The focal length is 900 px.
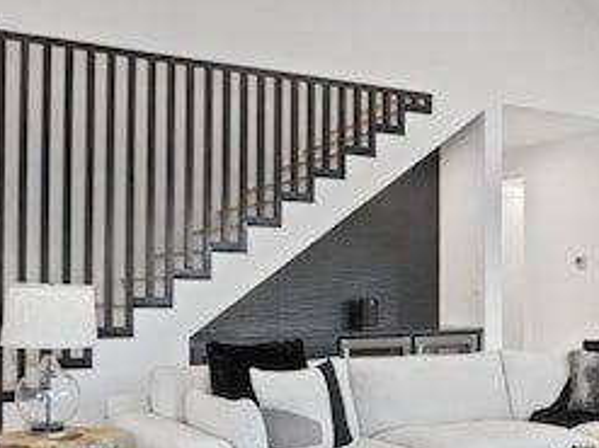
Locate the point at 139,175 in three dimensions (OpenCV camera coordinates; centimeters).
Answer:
(-116, -35, 686)

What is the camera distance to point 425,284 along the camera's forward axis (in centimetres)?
723

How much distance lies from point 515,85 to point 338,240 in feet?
6.03

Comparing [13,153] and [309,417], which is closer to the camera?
[309,417]

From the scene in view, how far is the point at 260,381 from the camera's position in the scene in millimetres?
4032

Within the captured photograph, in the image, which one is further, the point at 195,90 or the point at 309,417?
the point at 195,90

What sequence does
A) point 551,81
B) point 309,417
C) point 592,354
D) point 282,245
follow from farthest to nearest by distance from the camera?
point 551,81 > point 282,245 > point 592,354 > point 309,417

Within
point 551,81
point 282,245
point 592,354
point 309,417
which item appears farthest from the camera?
point 551,81

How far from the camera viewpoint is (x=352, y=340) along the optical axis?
6326mm

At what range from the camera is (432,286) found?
7265 millimetres

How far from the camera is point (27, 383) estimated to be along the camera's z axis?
3.96m

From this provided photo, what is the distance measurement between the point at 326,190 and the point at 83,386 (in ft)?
6.62

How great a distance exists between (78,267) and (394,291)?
7.75 ft

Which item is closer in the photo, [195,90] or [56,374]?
[56,374]

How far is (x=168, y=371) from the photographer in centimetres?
445

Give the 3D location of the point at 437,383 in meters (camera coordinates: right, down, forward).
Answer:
(0.75, 0.87, 4.76)

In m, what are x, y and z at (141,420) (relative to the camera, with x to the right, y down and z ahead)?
(-0.69, 0.88, 4.07)

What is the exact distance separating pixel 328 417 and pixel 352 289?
9.44 feet

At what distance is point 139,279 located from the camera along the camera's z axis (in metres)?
6.84

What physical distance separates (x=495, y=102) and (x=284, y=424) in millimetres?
3767

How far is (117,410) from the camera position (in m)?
4.46

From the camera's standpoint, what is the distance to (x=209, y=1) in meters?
5.86

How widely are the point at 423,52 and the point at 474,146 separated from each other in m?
0.84
